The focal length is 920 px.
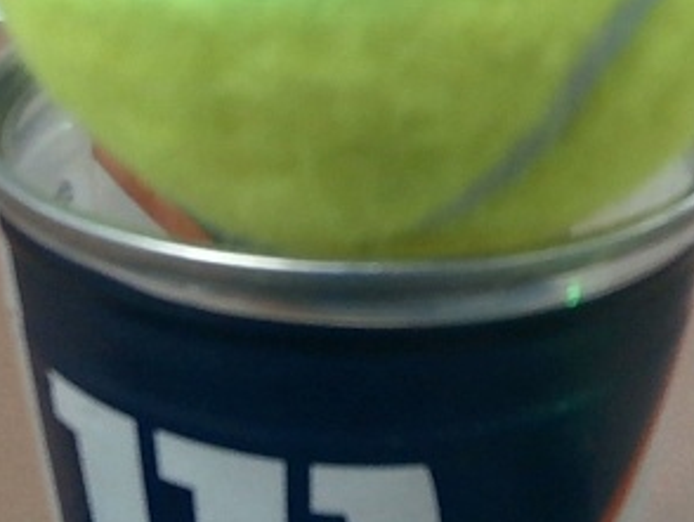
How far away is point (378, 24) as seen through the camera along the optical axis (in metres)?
0.063

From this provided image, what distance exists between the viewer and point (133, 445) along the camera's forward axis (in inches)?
3.43

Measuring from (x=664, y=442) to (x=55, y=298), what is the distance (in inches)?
11.98

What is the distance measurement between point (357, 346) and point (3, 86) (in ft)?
0.154

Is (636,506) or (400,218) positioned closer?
(400,218)

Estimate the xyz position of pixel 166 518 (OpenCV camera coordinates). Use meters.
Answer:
(-0.017, 0.025, 0.091)

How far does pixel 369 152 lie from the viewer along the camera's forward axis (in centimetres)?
7.0

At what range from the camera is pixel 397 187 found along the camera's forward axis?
0.237ft

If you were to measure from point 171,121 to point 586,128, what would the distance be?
0.033 meters

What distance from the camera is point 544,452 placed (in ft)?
0.277

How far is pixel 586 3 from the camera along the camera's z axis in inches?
2.53

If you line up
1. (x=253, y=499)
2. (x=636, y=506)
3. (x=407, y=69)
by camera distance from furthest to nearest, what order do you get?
(x=636, y=506)
(x=253, y=499)
(x=407, y=69)

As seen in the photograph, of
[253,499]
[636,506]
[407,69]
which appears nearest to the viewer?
[407,69]

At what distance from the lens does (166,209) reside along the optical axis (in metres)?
0.080

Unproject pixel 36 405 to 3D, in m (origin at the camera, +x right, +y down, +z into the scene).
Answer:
(-0.032, 0.015, 0.097)

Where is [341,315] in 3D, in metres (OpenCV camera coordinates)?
(0.000, 0.004, 0.075)

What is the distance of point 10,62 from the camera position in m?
0.098

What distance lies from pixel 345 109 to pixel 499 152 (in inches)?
0.50

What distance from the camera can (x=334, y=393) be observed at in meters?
0.079

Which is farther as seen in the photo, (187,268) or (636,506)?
(636,506)

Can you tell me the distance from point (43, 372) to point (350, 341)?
3.3 cm

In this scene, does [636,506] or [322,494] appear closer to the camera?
[322,494]
